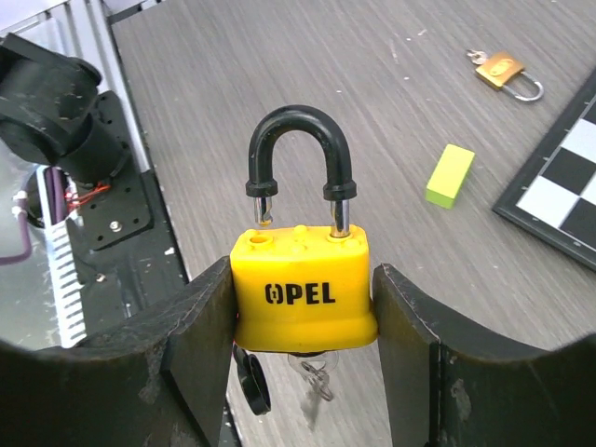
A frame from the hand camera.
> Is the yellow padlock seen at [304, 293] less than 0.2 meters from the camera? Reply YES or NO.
YES
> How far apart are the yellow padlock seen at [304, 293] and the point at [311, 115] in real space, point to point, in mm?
54 millimeters
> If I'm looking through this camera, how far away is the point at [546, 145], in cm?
34.3 centimeters
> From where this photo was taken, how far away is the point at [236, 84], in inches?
18.5 inches
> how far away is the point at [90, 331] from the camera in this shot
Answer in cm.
37.9 centimeters
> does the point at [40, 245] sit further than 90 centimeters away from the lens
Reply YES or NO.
NO
